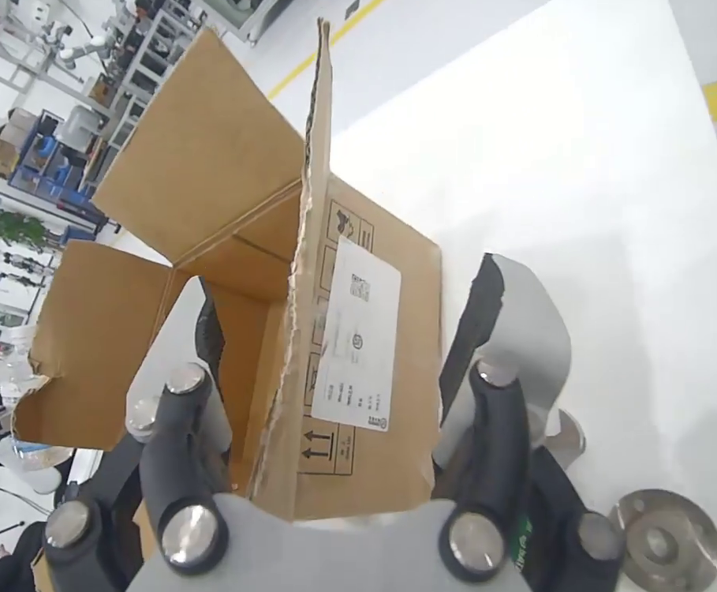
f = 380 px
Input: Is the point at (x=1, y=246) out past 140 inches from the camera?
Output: Yes.
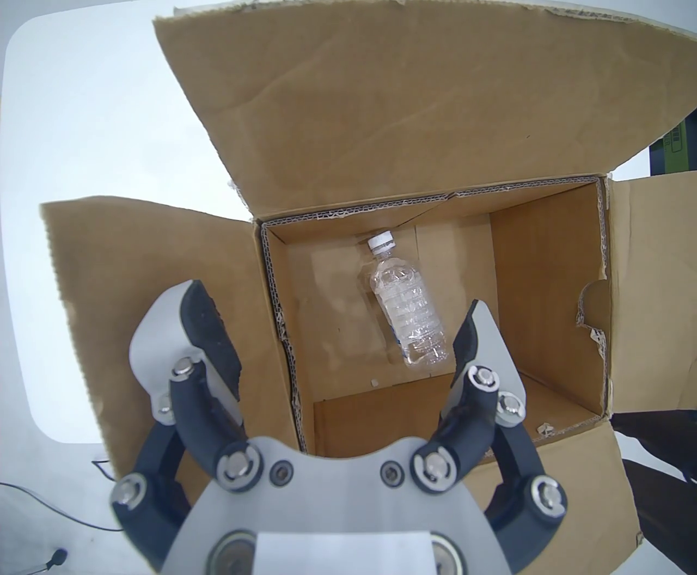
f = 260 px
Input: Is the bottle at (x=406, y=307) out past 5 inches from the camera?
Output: Yes.
